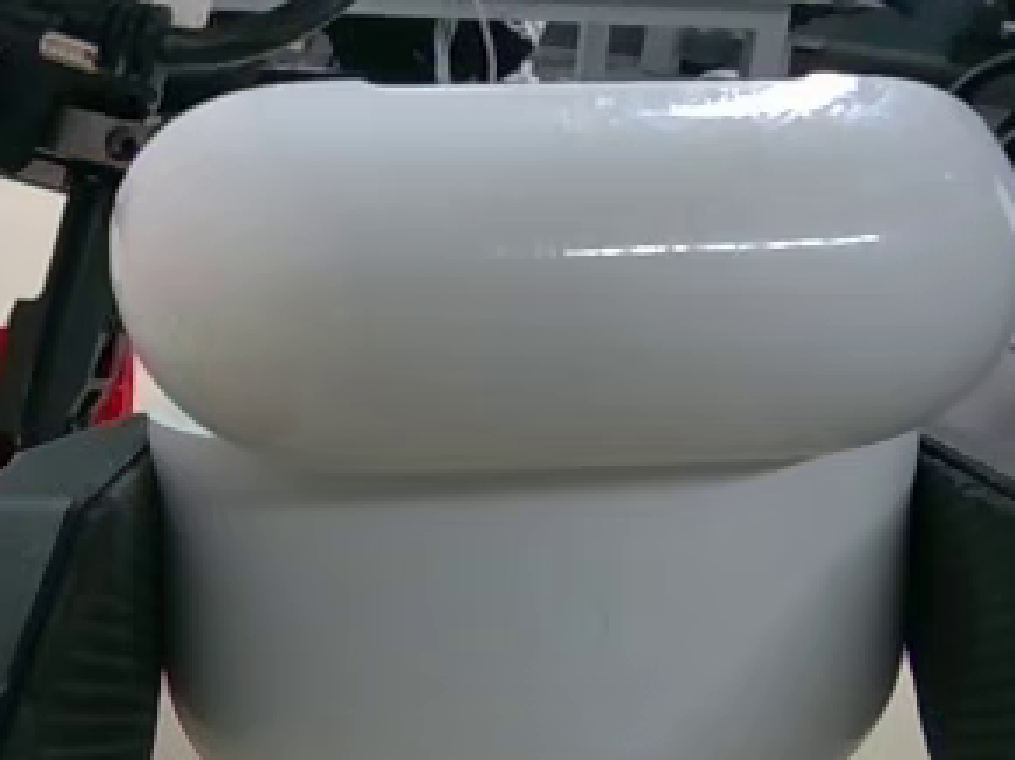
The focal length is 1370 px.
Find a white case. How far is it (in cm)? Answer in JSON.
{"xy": [554, 429], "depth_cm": 7.9}
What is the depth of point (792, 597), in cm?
8.8
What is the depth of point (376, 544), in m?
0.087
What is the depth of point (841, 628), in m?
0.090
